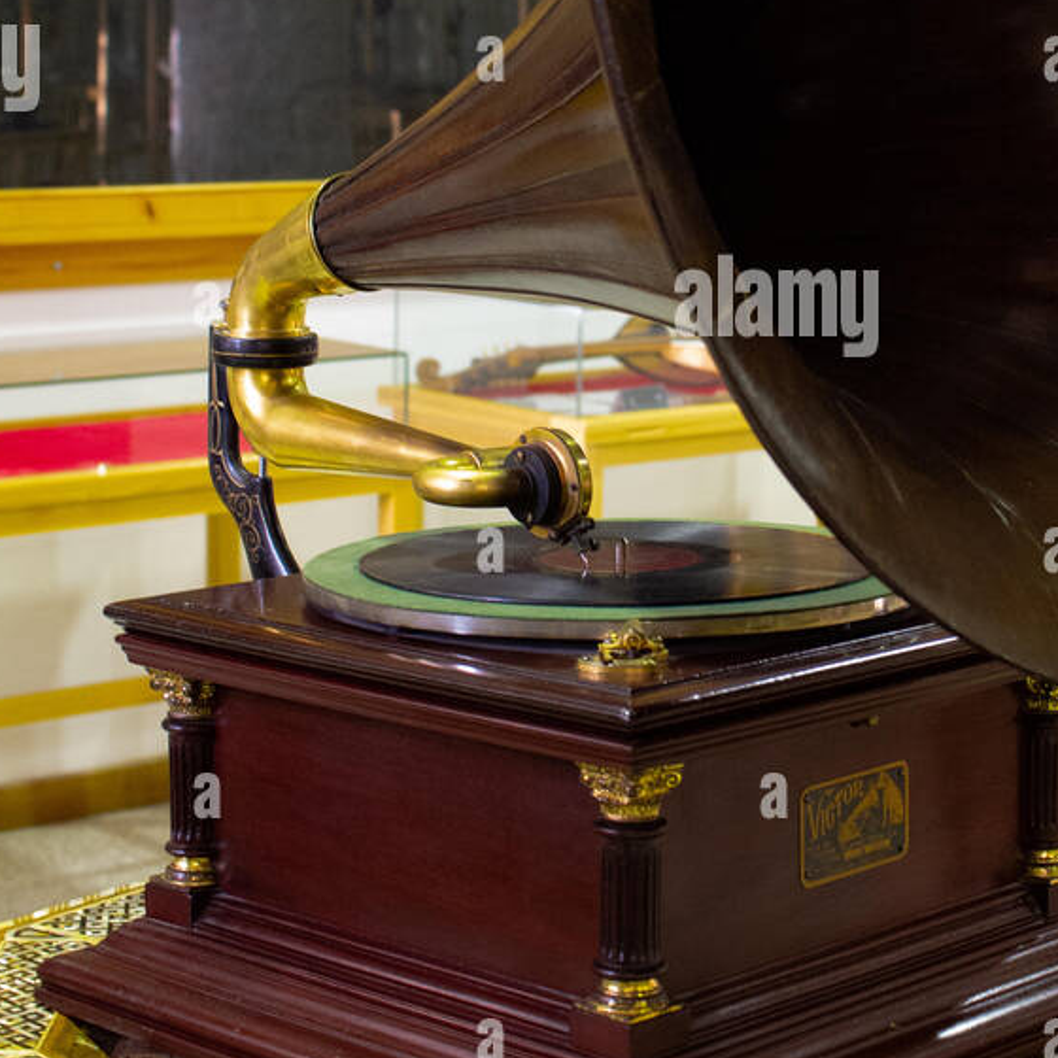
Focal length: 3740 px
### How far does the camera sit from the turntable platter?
It's roughly 1.68 meters from the lens.

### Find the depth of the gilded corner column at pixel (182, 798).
1.72 meters, roughly.

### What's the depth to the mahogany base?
1.55 meters from the camera.

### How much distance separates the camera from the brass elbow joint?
Maybe 1.71 meters.

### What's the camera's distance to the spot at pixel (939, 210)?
The camera is 1.73 meters from the spot at pixel (939, 210).

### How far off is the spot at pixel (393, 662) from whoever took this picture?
Roughly 1.61 meters from the viewpoint.

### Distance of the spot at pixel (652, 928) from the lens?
It's roughly 1.55 meters from the lens.

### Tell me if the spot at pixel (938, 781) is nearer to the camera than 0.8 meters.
No.

